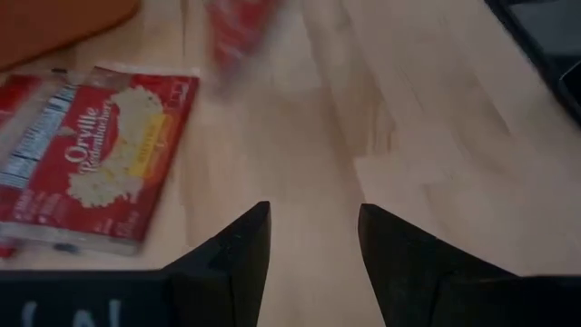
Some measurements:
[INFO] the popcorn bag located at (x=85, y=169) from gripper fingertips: 9 in
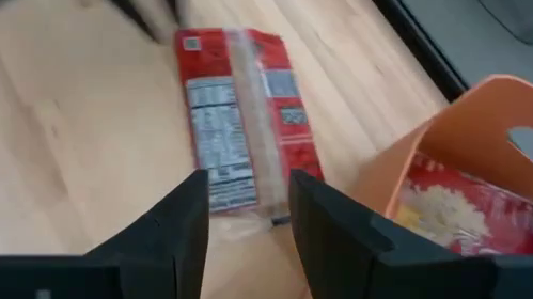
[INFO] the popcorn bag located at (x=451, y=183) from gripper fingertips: 9 in
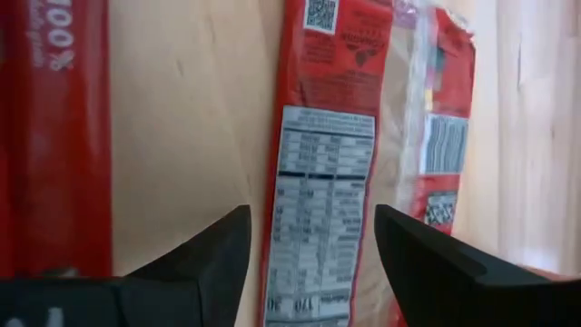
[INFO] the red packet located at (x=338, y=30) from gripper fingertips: 3 in
